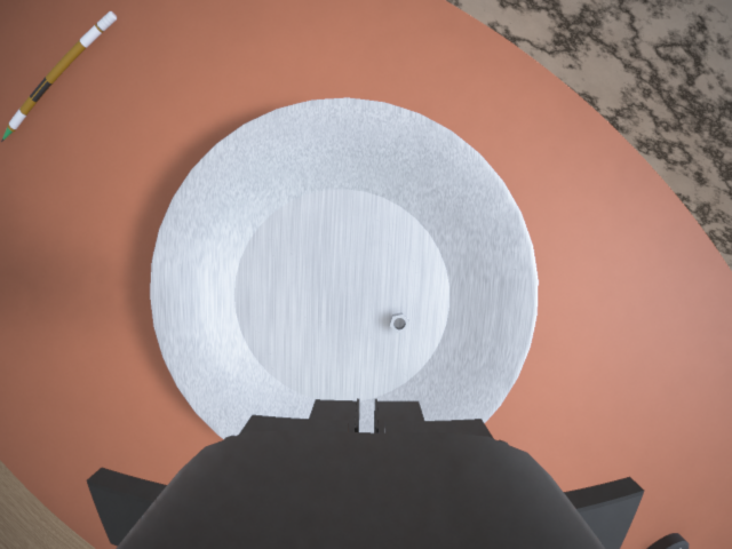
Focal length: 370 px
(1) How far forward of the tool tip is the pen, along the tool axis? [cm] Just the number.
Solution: 9.8
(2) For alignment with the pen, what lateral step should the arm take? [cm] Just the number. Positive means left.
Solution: 23.4
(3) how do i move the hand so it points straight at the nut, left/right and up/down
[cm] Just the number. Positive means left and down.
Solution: -1.7, -0.1
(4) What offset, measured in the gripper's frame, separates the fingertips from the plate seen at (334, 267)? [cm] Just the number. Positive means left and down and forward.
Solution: 1.8, -3.5, 10.7
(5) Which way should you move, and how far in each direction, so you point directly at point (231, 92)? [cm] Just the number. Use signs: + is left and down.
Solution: 8.2, -14.1
